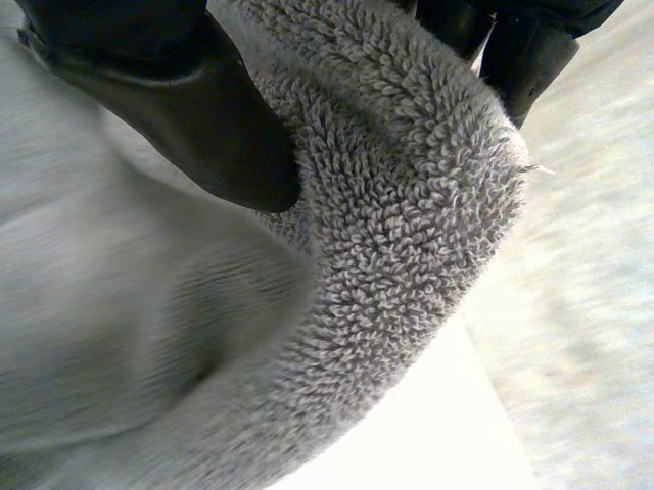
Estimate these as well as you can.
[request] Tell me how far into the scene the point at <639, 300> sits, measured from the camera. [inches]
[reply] About 21.6 inches.
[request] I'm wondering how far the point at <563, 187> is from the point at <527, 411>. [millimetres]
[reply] Roughly 356 millimetres in a straight line.
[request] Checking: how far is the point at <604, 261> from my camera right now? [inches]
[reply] 22.5 inches or so.
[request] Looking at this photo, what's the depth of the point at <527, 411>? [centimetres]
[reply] That's 63.4 centimetres.
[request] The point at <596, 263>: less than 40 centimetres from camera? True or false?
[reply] false
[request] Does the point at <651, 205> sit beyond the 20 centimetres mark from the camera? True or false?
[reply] true
